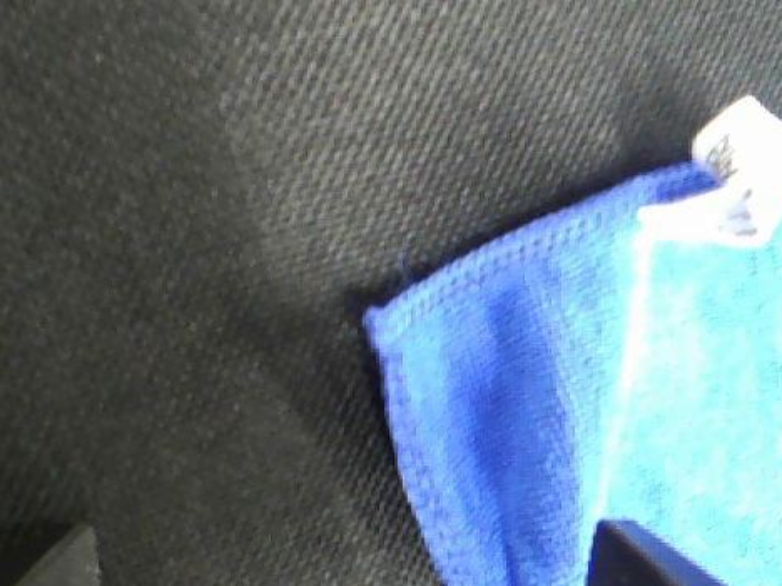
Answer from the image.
1. If you push the tag located at (741, 176) sideways from its left side, as seen from the camera, does it move toward the gripper or away from the gripper?
Away from the gripper
2. Measuring x from the photo's centre, increasing to the left, is the towel located at (679, 434)'s horizontal error negative or positive?
Negative
